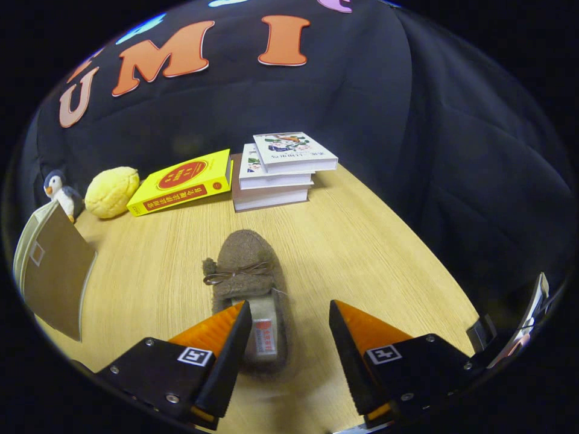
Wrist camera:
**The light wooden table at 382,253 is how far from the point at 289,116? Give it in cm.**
58.9 cm

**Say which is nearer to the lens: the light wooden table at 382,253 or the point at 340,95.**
The light wooden table at 382,253

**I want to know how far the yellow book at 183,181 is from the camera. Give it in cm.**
39.3 cm

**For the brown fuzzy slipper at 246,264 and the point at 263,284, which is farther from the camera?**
The brown fuzzy slipper at 246,264

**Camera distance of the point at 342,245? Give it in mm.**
320 mm

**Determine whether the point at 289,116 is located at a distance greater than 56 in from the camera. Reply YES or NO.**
NO

